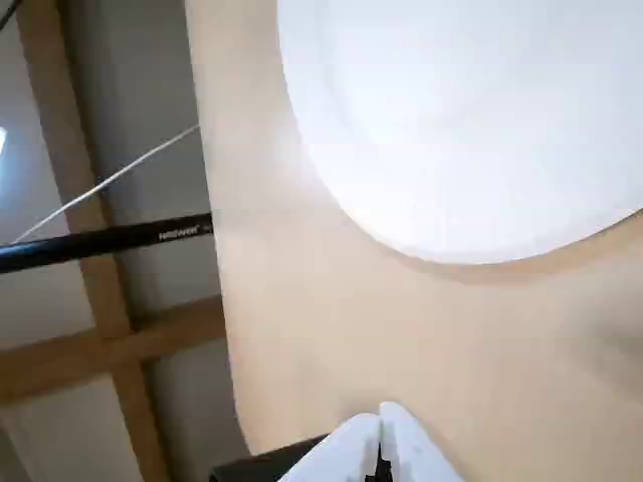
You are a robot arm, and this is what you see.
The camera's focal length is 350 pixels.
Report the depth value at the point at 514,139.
10.3 centimeters.

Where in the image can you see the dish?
473,130

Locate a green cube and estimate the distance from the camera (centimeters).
Green cube not visible.

